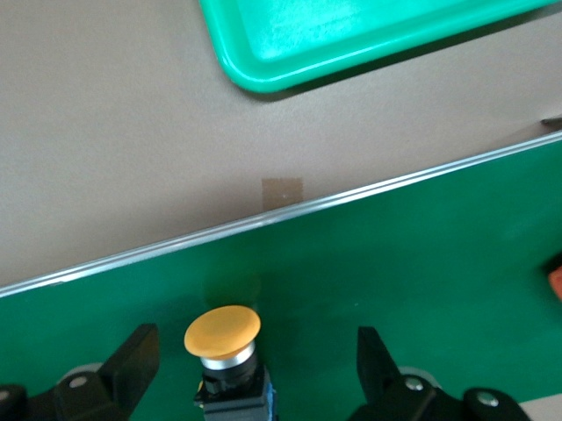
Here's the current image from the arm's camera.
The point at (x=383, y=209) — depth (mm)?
Approx. 178 mm.
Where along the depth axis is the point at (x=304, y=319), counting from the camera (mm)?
Approx. 189 mm.
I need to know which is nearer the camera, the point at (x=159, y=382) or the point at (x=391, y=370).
The point at (x=391, y=370).
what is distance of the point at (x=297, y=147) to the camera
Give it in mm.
Approx. 241 mm.
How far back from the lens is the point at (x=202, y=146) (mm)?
Approx. 241 mm.
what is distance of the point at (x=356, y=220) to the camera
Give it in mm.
Approx. 179 mm.
